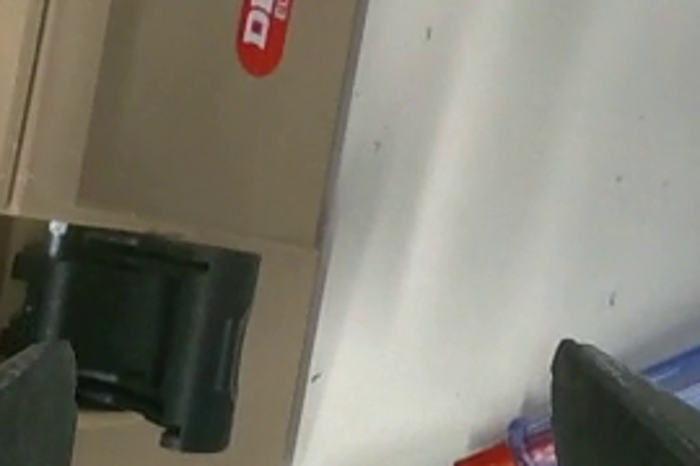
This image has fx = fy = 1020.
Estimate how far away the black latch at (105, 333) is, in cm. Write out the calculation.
Actual span ≈ 6.2 cm
Opposite edges: (13, 317), (240, 357)
Span in pixels = √((240 − 13)² + (357 − 317)²) = 230 px
Depth = focal length × actual span / span in pixels = 1020 × 6.2 / 230 = 27.5 cm
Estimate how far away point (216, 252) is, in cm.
25.9
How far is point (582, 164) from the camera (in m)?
0.344
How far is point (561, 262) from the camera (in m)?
0.345
